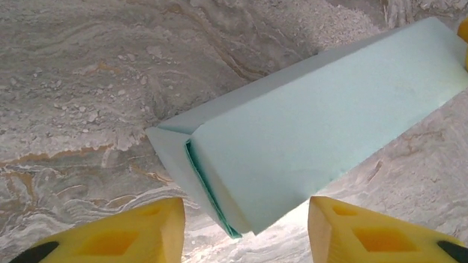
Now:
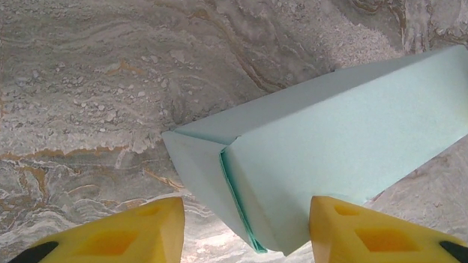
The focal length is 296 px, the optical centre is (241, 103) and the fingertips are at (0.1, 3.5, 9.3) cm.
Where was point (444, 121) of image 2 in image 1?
[423, 89]
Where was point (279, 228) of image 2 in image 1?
[248, 209]
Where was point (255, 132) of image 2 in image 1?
[219, 119]
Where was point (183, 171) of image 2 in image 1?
[167, 165]
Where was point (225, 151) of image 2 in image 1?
[190, 141]
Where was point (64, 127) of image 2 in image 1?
[46, 131]
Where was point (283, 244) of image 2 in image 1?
[253, 224]
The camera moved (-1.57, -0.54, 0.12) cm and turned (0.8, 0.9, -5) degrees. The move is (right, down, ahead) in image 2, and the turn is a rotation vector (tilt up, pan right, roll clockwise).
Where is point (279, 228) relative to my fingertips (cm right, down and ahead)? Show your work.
Match in image 1: (248, 209)
Lens distortion: small
Without the rotation = (248, 209) rotated by (-0.8, -0.9, 5) degrees = (234, 214)
Parallax in x = 234 - 279 = -45 px
Pixels from centre = 234 - 241 = -7 px
Depth = (focal length · move right - pixels from centre · move ahead) / parallax = (296 · (-1.57) - (-7) · 0.12) / (-45) = (-464.72 - (-0.84)) / (-45) = -463.88 / (-45) = 10.3 cm
Right of the camera = (x - centre x) · depth / focal length = (279 - 241) · 10.3 / 296 = 1.3 cm
Down from the camera = (y - centre y) · depth / focal length = (228 - 103) · 10.3 / 296 = 4.3 cm
From the fingertips = (right, down, depth) - fingertips = (1.3, 4.3, 10.3) - (0.1, 3.5, 9.3) = (1.2, 0.8, 1.0) cm
Between the fingers? maybe
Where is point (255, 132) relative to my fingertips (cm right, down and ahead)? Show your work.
Match in image 1: (219, 119)
Lens distortion: small
Without the rotation = (219, 119) rotated by (-0.8, -0.9, 5) degrees = (213, 121)
Parallax in x = 213 - 255 = -42 px
Pixels from centre = 213 - 241 = -28 px
Depth = (focal length · move right - pixels from centre · move ahead) / parallax = (296 · (-1.57) - (-28) · 0.12) / (-42) = (-464.72 - (-3.36)) / (-42) = -461.36 / (-42) = 11.0 cm
Right of the camera = (x - centre x) · depth / focal length = (255 - 241) · 11.0 / 296 = 0.5 cm
Down from the camera = (y - centre y) · depth / focal length = (132 - 103) · 11.0 / 296 = 1.1 cm
From the fingertips = (right, down, depth) - fingertips = (0.5, 1.1, 11.0) - (0.1, 3.5, 9.3) = (0.4, -2.4, 1.7) cm
Between the fingers? no
